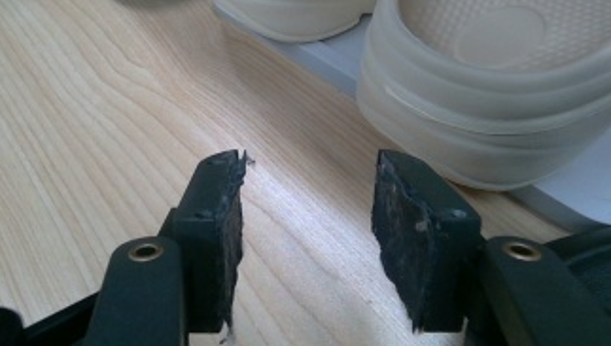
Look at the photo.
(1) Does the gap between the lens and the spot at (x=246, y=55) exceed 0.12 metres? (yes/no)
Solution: Yes
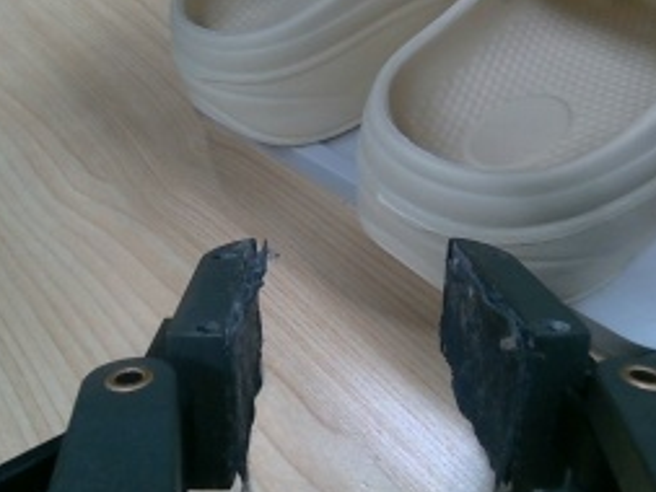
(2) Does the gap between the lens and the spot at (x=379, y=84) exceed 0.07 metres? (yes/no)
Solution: Yes
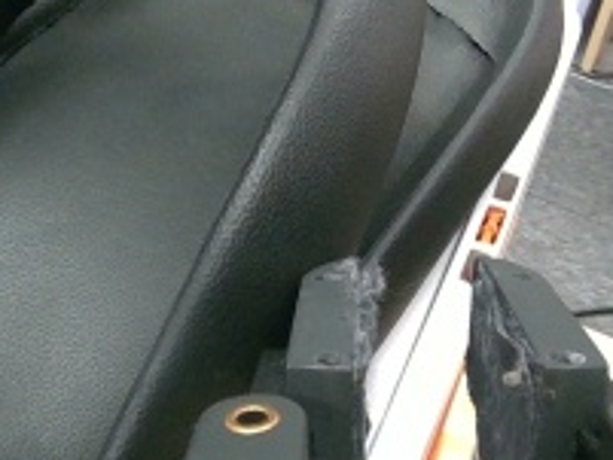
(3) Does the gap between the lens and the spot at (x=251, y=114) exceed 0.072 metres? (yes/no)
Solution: Yes
